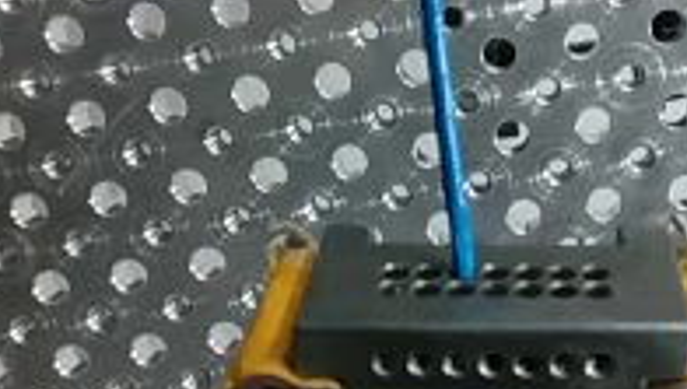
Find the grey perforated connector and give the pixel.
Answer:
[488,313]

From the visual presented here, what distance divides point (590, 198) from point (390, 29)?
0.068 meters

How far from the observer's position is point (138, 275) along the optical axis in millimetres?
296

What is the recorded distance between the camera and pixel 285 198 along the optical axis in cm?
28.6

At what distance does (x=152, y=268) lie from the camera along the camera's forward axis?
296 millimetres

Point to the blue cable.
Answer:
(439, 50)

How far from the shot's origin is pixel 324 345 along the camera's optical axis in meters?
0.115

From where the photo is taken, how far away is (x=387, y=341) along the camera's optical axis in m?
0.114

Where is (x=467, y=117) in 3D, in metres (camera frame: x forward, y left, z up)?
(0.272, -0.032, 0.020)

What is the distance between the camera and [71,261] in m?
0.294

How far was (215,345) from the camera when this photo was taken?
0.975 ft

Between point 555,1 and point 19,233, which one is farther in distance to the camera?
point 19,233

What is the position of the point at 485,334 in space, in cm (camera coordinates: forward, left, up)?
(11.1, -1.5, -1.5)

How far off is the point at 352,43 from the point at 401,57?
13 millimetres

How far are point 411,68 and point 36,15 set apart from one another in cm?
9.4

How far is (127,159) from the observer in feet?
0.941

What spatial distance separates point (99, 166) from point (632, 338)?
203 mm
